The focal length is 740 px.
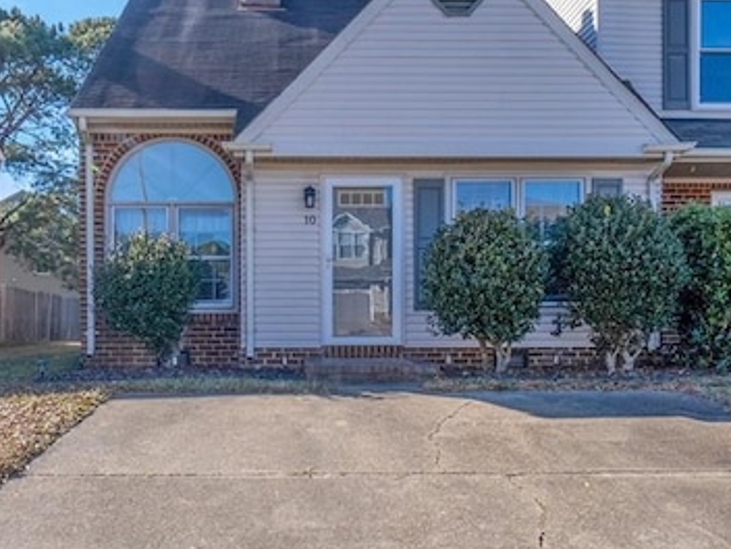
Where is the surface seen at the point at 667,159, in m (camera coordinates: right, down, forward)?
(3.86, -1.48, 9.51)

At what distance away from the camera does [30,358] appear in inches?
482

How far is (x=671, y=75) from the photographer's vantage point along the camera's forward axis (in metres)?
11.0

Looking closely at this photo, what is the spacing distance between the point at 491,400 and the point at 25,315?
1909 cm

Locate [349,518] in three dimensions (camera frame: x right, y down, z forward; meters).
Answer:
(-0.09, 1.37, 4.18)

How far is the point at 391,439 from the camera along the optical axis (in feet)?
18.9

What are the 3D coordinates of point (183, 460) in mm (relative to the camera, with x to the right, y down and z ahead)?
(-1287, 1310, 5204)

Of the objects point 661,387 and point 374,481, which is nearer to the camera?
point 374,481

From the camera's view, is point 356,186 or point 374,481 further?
point 356,186

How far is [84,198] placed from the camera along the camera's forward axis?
32.7ft

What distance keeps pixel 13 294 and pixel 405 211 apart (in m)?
16.2

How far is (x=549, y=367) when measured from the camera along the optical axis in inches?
382

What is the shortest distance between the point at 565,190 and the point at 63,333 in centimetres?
2098

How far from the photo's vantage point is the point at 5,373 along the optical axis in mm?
9379

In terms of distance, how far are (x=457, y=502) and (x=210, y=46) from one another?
28.9 feet

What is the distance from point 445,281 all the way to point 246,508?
4.68m

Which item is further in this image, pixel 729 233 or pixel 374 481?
pixel 729 233

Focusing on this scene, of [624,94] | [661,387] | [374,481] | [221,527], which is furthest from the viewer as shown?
[624,94]

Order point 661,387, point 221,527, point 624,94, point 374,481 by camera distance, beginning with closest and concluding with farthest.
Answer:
point 221,527 < point 374,481 < point 661,387 < point 624,94

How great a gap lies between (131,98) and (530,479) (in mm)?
7578

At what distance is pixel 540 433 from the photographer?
5937 mm

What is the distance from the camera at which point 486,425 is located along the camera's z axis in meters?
6.19

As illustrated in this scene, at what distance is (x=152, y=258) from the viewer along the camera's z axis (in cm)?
877
